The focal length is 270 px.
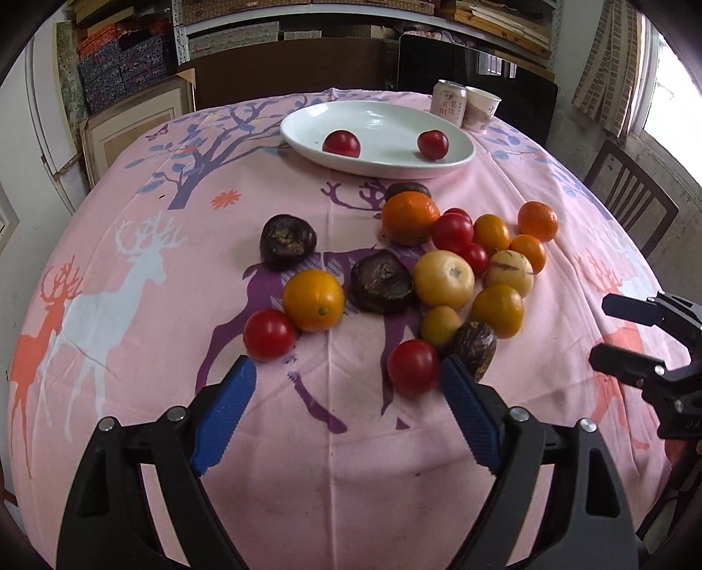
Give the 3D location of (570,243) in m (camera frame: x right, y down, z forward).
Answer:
(0.258, -0.053, 0.230)

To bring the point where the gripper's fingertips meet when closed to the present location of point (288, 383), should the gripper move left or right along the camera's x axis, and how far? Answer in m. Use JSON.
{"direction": "left", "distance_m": 0.033}

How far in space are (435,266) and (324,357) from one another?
0.288 feet

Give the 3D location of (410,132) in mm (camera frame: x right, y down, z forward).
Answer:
(98, -241, 357)

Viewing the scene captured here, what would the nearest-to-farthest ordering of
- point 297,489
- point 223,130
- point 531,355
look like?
point 297,489 → point 531,355 → point 223,130

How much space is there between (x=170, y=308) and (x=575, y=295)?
1.143ft

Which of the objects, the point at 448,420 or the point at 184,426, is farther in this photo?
the point at 448,420

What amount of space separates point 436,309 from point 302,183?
18.6 cm

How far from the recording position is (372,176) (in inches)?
9.97

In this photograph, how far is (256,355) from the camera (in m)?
0.143

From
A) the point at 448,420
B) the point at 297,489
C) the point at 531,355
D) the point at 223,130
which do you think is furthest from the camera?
the point at 223,130

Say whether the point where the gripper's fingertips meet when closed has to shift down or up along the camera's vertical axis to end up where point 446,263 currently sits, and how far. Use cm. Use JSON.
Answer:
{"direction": "up", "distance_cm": 5.1}

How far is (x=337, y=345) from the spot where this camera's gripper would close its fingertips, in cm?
3.2

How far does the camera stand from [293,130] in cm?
30.6

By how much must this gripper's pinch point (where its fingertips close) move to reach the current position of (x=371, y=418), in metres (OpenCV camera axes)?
(0.014, 0.037, 0.006)

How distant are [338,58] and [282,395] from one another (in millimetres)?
1210

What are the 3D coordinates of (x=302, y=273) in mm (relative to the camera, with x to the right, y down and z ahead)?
(-26, -9, 154)

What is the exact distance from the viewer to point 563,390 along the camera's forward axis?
13.7 cm

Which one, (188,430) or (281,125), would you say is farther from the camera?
(281,125)

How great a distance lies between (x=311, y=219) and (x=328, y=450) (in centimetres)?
17.8

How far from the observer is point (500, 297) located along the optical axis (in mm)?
150

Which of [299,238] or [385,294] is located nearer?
[385,294]

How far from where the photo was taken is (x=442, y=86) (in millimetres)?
350

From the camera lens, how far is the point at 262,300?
0.180m

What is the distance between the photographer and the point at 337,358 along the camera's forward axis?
6.20 inches

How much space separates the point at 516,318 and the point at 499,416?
0.102 meters

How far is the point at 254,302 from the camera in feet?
0.585
